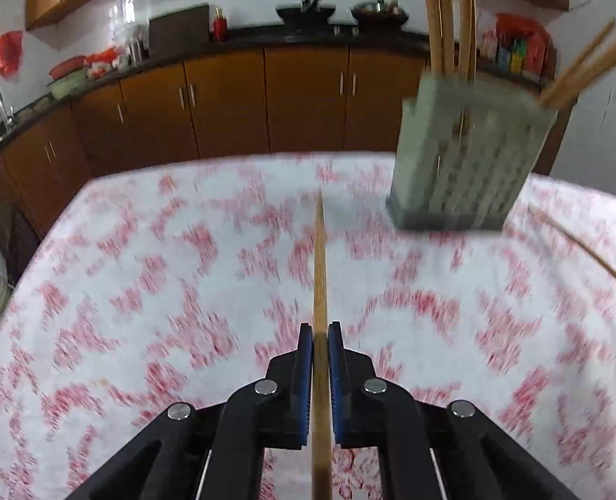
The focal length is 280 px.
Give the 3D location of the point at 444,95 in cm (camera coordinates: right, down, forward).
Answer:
(9.0, -10.5, 15.3)

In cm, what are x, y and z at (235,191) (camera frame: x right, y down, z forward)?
(-7.7, -6.2, 28.9)

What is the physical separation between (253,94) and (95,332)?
4.164 feet

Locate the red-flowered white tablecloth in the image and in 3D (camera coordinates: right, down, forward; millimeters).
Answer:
(148, 256), at (-144, 5, 225)

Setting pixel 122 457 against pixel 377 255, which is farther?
pixel 377 255

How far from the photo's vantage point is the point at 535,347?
15.4cm

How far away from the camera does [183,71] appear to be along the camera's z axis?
102.8 centimetres

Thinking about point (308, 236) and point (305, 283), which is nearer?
point (305, 283)

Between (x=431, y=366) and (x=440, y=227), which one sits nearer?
(x=431, y=366)

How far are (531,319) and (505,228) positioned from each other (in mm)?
120

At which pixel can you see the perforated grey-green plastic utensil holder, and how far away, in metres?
(468,164), 0.195 metres

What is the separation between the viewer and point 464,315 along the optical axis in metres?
0.181

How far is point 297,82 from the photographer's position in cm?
113.2

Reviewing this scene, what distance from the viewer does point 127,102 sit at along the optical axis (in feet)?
3.527

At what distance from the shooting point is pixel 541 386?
5.16 inches

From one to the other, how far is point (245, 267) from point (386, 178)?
0.195 m

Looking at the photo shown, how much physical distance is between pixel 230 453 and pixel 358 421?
0.033m

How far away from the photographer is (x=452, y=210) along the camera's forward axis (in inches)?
9.08

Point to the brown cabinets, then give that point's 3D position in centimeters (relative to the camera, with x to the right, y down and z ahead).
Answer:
[230,95], at (-37.0, -72.4, 115.1)

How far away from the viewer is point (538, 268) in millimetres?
212
